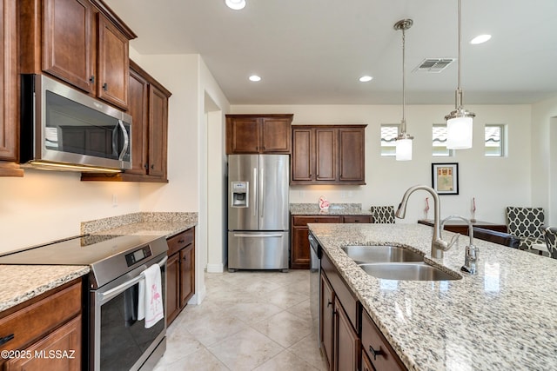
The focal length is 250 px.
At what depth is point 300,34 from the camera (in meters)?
2.44

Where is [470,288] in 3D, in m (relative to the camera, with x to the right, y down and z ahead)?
(0.75, 0.40, 0.98)

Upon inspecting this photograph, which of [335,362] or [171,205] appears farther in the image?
[171,205]

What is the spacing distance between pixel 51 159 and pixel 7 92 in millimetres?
337

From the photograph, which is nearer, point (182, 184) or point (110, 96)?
point (110, 96)

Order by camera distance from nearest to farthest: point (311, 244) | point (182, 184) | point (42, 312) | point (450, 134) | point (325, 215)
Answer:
1. point (42, 312)
2. point (450, 134)
3. point (311, 244)
4. point (182, 184)
5. point (325, 215)

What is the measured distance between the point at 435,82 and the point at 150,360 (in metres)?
4.53

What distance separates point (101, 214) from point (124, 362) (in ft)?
4.41

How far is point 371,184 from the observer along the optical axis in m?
4.66

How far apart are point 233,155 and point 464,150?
4.19 m

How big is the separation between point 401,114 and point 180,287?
14.7ft

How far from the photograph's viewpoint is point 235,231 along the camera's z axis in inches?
153

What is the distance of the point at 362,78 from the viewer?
11.4ft

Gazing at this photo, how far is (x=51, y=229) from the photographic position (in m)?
1.80

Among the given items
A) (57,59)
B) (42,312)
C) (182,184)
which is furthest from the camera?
(182,184)

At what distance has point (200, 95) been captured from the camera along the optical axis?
2926 millimetres

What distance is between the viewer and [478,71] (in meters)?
3.25

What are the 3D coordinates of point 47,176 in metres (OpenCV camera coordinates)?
(-1.61, -0.06, 1.76)

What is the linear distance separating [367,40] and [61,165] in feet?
9.09

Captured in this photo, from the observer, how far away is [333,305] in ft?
4.87

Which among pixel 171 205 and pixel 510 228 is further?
pixel 510 228

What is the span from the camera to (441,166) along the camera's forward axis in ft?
15.3

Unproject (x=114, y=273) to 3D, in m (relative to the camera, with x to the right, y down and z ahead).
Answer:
(-0.91, 0.49, 1.40)
